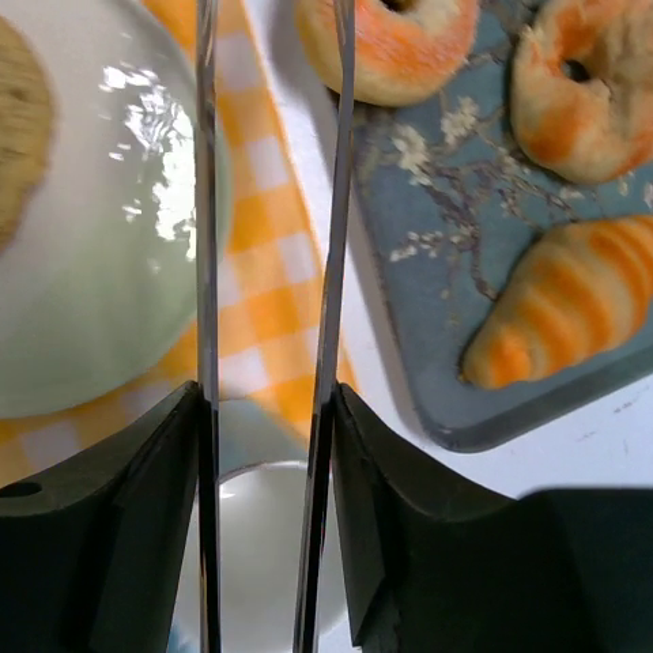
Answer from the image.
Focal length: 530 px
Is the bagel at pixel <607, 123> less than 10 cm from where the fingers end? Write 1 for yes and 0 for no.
0
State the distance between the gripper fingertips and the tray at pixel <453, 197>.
The tray sits 21.0 cm from the gripper's fingertips.
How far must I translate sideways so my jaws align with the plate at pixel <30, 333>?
The off-center distance of the plate at pixel <30, 333> from the gripper centerline is 11.8 cm to the left.
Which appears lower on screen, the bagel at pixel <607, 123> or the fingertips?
The fingertips are lower in the photo.
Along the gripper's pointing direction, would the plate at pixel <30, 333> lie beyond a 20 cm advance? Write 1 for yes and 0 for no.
0
